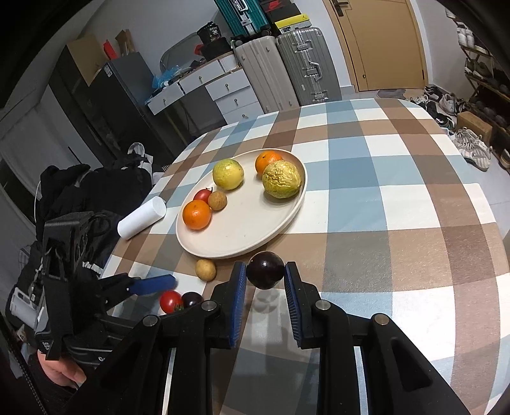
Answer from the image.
Question: Does the tomato at [171, 301] appear to the left or to the right of the cream plate at [252, 218] in the frame?
Answer: left

Question: is the larger orange at [197, 215] less than 0.074 m across
Answer: yes

Question: quick one: in the image, would the tomato at [171, 301] go down or up to get to the larger orange at [197, 215]?
Answer: up

Question: Up or down in the image: which way must the cream plate at [252, 218] move to reach the tomato at [171, 301]?
Answer: down

